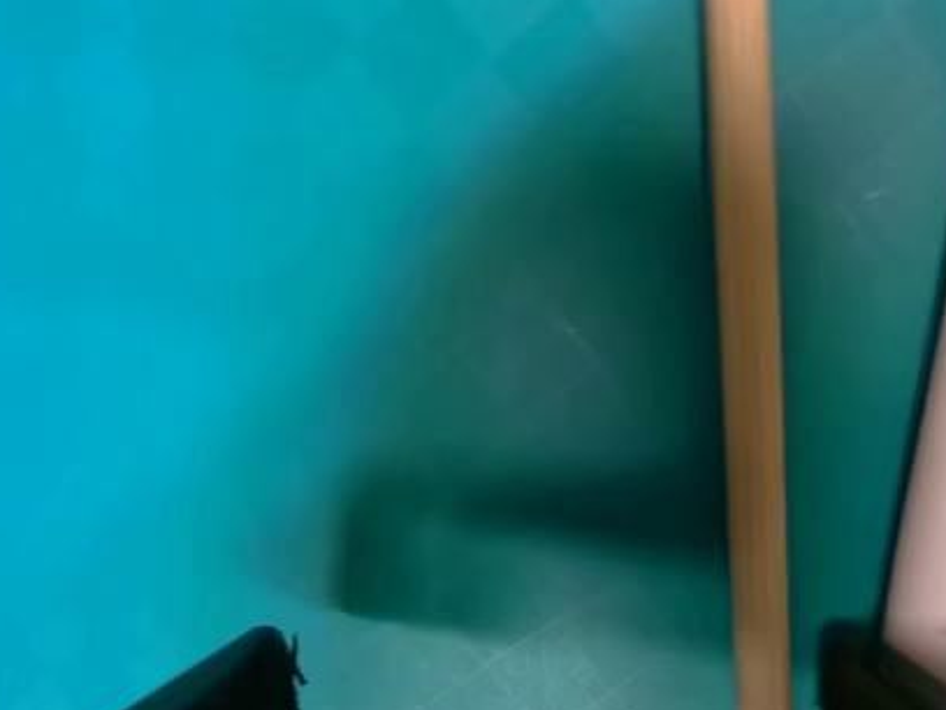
- the thin wooden stick located at x=740, y=112 distance along gripper axis: 2.0 centimetres.
- gripper-frame in-plane end effector move to the thin wooden stick located at x=740, y=112: Right by 2.1 centimetres, then up by 6.5 centimetres.
